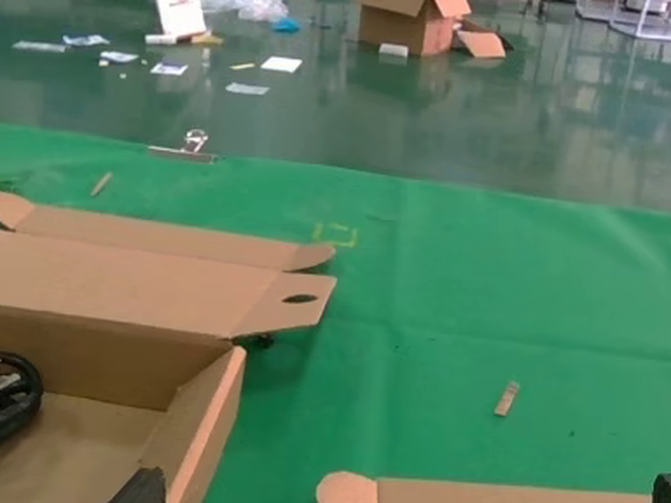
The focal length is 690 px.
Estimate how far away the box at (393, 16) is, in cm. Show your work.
True size ≈ 57.0 cm
Endpoints: (361, 12), (454, 25)
Size in pixels = √((454 - 361)² + (25 - 12)²) = 94 px
Depth = focal length × true size / size in pixels = 690 × 57.0 / 94 = 418.4 cm
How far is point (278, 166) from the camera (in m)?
0.742
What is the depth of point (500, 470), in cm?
38.8
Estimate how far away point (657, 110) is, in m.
3.639
